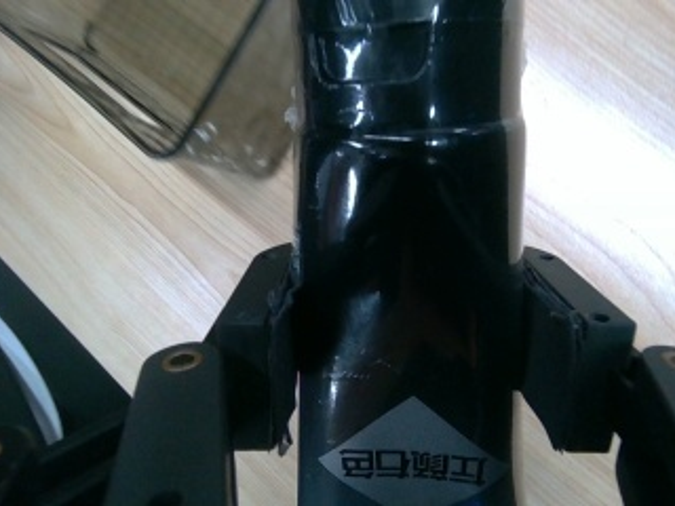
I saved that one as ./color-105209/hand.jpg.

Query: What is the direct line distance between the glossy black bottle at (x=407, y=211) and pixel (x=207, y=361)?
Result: about 1.5 inches
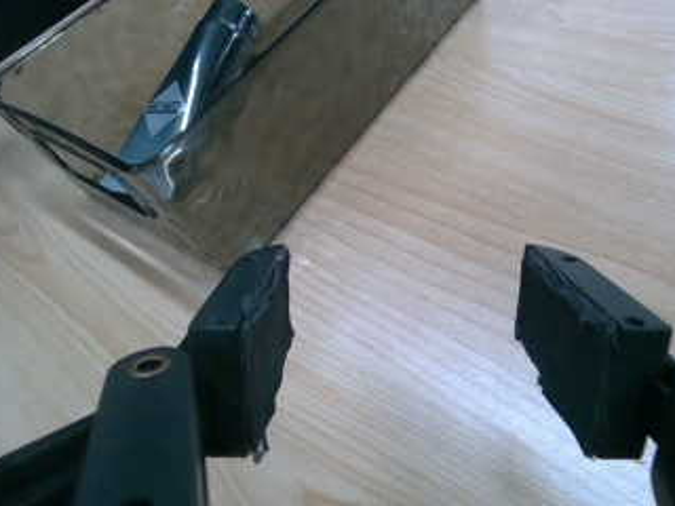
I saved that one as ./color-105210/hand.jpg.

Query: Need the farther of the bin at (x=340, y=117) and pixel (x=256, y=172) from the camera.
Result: the bin at (x=340, y=117)
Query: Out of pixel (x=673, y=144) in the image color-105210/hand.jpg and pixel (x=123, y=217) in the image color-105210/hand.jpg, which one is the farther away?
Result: pixel (x=123, y=217) in the image color-105210/hand.jpg
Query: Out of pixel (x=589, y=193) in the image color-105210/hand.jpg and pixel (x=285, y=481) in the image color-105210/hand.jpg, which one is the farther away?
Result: pixel (x=589, y=193) in the image color-105210/hand.jpg
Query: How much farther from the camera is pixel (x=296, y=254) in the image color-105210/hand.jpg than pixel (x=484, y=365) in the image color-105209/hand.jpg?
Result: 5.6 inches
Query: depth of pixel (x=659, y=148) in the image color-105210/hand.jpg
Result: about 7.6 inches
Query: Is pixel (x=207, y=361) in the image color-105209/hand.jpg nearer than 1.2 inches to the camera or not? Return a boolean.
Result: false
